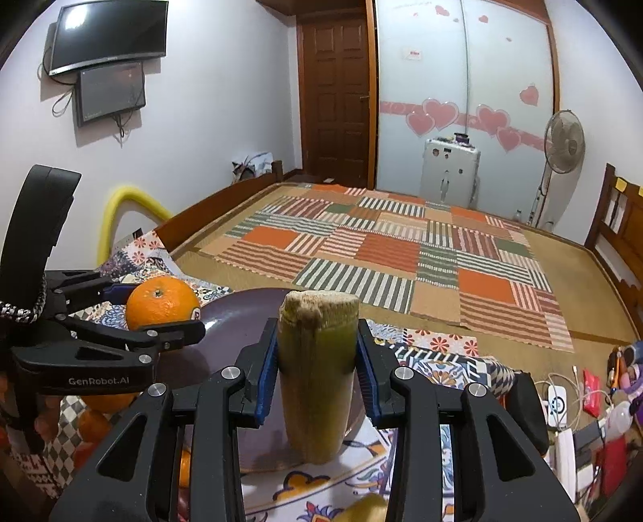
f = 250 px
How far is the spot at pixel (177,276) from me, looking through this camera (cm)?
Around 63 cm

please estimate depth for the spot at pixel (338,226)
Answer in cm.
Around 87 cm

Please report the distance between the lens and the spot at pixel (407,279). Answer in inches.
Around 24 in

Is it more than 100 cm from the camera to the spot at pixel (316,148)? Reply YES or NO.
YES

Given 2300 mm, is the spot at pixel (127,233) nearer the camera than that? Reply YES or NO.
YES

